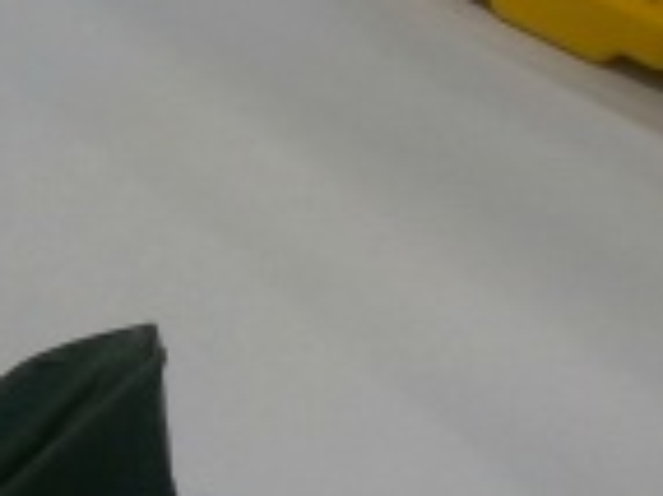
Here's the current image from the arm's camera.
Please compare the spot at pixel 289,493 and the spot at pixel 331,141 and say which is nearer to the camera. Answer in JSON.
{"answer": "spot at pixel 289,493"}
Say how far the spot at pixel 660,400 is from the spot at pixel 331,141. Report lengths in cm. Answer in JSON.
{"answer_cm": 13.3}
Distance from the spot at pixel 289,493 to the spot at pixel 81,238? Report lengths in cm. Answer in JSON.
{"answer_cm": 9.9}
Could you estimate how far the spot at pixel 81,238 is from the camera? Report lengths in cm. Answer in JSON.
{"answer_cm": 25.9}
